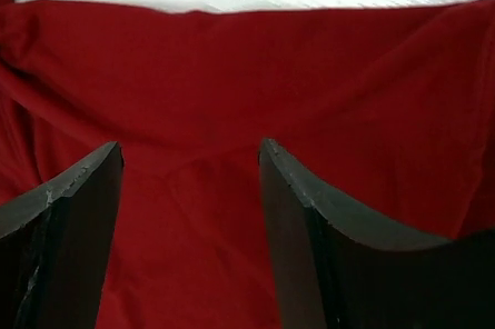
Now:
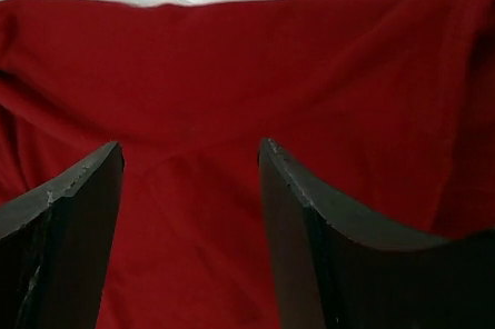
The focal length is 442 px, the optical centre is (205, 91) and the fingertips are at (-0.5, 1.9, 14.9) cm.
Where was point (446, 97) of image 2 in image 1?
[478, 108]
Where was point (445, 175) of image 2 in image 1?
[474, 183]
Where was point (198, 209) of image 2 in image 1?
[220, 212]
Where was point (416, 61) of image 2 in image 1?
[447, 74]
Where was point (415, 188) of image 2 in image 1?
[442, 196]
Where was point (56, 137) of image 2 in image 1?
[75, 138]
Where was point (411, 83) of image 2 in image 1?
[441, 95]
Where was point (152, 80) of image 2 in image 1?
[178, 84]
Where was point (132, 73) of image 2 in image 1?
[157, 77]
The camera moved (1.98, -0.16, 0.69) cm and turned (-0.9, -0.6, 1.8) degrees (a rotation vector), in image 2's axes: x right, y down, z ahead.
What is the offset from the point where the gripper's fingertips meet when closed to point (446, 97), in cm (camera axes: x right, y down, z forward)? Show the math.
Match in image 1: (478, 108)
Lens distortion: small
Without the rotation = (478, 108) rotated by (0.9, 0.6, -1.8) degrees = (485, 92)
Parallax in x = 485 - 446 = 39 px
Pixels from centre = 485 - 205 = 280 px
Depth = (focal length * move right - pixels from centre * move ahead) / parallax = (442 * 1.98 - 280 * 0.69) / 39 = (875.16 - 193.2) / 39 = 681.96 / 39 = 17.5 cm
Right of the camera = (x - centre x) * depth / focal length = (446 - 205) * 17.5 / 442 = 9.5 cm
Down from the camera = (y - centre y) * depth / focal length = (97 - 91) * 17.5 / 442 = 0.2 cm
From the fingertips = (right, down, depth) - fingertips = (9.5, 0.2, 17.5) - (-0.5, 1.9, 14.9) = (10.0, -1.7, 2.6) cm
Would the fingertips close on that exact spot? no
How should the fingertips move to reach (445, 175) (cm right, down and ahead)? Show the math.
Match in image 1: (474, 183)
Lens distortion: small
Without the rotation = (474, 183) rotated by (0.9, 0.6, -1.8) degrees = (482, 168)
Parallax in x = 482 - 445 = 37 px
Pixels from centre = 482 - 205 = 277 px
Depth = (focal length * move right - pixels from centre * move ahead) / parallax = (442 * 1.98 - 277 * 0.69) / 37 = (875.16 - 191.13) / 37 = 684.03 / 37 = 18.5 cm
Right of the camera ≈ 10.2 cm
Down from the camera ≈ 3.6 cm
From the fingertips = (right, down, depth) - fingertips = (10.2, 3.6, 18.5) - (-0.5, 1.9, 14.9) = (10.7, 1.7, 3.6) cm
Would the fingertips close on that exact spot? no
